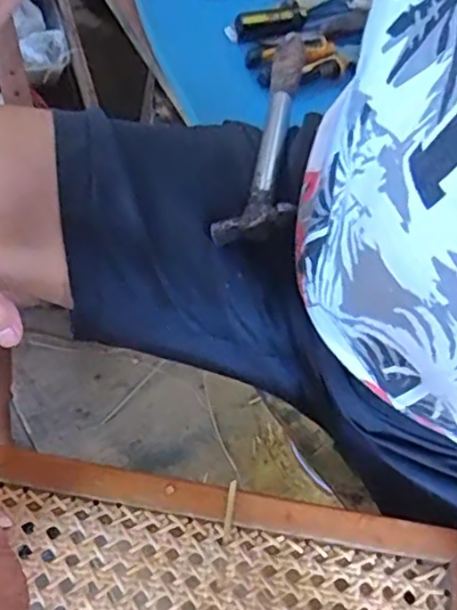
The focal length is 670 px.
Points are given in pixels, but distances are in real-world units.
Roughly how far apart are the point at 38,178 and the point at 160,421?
0.50 meters

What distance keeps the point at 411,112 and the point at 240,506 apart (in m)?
0.25

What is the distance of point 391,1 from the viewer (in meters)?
0.30

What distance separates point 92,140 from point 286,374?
0.23m

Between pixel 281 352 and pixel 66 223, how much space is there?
0.604 ft

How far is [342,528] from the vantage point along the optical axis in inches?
16.76

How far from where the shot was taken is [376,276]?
336 mm

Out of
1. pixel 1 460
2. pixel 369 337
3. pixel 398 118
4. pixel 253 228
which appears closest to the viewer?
pixel 398 118

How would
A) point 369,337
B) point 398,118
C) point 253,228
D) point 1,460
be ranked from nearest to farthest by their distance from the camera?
1. point 398,118
2. point 369,337
3. point 1,460
4. point 253,228

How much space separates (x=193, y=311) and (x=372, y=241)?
0.20m

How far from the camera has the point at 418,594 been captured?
1.349 feet

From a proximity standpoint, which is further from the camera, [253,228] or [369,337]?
[253,228]

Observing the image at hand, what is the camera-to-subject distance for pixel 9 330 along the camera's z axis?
37.8cm

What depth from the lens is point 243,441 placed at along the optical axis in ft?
3.04

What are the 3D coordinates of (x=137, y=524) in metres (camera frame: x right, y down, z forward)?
(-0.057, 0.138, 0.406)

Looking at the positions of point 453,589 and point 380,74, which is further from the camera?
point 453,589

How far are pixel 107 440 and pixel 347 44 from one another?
22.16 inches

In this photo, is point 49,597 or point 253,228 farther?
point 253,228

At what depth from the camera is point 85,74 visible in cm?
97.0

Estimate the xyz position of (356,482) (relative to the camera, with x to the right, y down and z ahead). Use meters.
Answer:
(0.105, 0.145, 0.543)

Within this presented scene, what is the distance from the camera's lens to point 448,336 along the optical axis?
0.32 meters

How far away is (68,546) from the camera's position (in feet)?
1.29

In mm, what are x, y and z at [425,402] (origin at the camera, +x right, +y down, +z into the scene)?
(102, 52, 355)
